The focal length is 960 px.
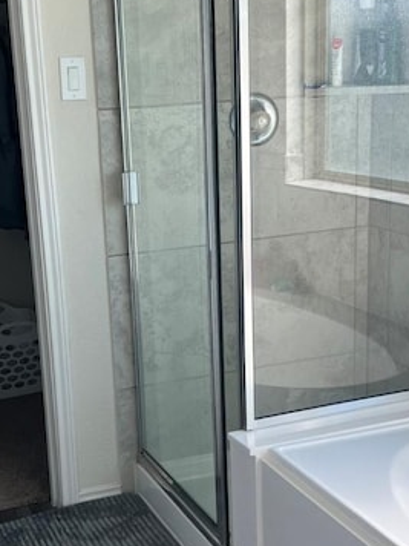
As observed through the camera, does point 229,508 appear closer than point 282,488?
No

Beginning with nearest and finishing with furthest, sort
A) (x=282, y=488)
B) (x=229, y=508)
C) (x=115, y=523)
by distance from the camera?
(x=282, y=488)
(x=229, y=508)
(x=115, y=523)

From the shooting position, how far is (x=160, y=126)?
2.74 metres

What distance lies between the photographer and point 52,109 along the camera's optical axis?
2.85 meters

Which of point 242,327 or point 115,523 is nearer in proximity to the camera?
point 242,327

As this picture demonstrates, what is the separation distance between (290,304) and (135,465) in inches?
37.8

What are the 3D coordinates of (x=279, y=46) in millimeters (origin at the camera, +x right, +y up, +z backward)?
(188, 566, -2466)

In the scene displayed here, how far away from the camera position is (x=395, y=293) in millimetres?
2737

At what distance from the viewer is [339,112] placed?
2694 mm

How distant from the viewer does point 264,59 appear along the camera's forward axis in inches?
94.7

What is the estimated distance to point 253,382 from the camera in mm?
2342

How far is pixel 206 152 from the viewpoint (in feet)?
8.20

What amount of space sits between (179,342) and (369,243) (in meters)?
0.62

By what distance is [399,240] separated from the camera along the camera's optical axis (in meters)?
2.74

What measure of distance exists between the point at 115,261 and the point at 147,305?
175 mm

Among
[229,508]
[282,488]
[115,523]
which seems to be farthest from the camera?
[115,523]

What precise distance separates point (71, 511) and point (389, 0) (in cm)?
183

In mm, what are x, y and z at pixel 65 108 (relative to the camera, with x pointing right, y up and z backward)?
(-415, 485, -2866)

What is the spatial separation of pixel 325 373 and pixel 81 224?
93cm

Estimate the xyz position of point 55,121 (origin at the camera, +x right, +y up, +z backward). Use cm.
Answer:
(-44, 44, -286)

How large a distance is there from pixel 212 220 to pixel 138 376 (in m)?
0.82

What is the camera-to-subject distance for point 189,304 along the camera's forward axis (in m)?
2.71

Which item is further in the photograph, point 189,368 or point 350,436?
point 189,368
